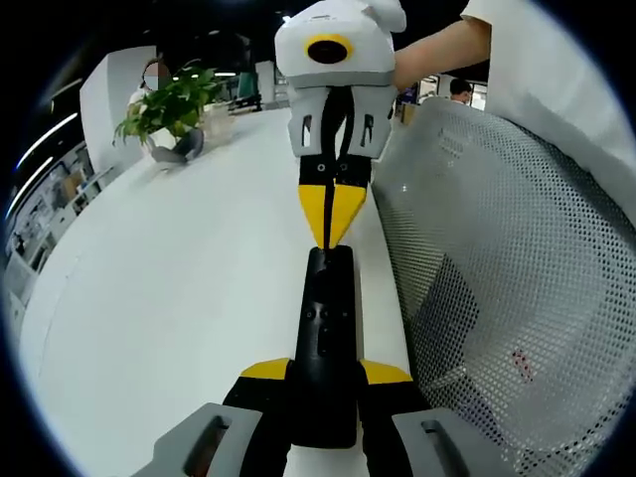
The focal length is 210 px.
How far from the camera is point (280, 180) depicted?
0.309 m

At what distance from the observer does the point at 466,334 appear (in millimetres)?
126

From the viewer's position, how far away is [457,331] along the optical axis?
0.134m

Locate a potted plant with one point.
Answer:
(169, 109)

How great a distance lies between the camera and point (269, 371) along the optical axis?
90 mm

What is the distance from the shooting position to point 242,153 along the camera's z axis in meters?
0.432

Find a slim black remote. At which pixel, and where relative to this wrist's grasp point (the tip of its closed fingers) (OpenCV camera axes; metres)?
[326,318], offset (0.001, -0.012, -0.001)

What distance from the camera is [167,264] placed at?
0.609ft

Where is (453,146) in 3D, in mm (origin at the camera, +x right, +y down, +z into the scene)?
(127, -111, 165)

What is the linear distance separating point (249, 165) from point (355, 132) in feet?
1.024

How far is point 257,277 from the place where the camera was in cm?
17.6

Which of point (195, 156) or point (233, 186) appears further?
point (195, 156)

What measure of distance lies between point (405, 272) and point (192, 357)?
20.2 centimetres

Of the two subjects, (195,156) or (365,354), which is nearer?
(365,354)

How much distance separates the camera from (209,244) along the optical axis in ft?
0.679

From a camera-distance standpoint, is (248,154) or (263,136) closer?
(248,154)

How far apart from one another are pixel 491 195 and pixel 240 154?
495mm

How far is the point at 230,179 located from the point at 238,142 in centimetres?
31.0

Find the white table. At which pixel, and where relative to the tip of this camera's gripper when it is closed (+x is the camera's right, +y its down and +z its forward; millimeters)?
(169,298), offset (-151, -9, 32)

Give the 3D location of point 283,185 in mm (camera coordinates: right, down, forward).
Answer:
(-68, -105, 296)
